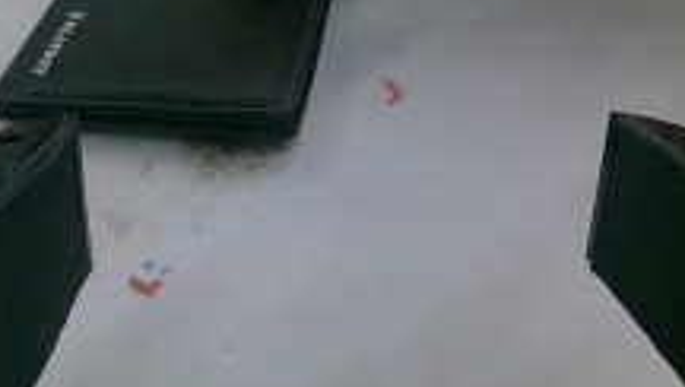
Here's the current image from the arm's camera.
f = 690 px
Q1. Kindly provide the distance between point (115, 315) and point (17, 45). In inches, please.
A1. About 5 inches.

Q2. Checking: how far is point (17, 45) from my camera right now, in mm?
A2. Point (17, 45) sits about 240 millimetres away.

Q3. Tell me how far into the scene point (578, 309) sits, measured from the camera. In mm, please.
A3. Looks like 176 millimetres.

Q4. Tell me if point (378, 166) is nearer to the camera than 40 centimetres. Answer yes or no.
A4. yes

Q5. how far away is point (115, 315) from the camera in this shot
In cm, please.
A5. The camera is 17 centimetres from point (115, 315).

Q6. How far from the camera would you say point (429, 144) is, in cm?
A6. That's 21 centimetres.

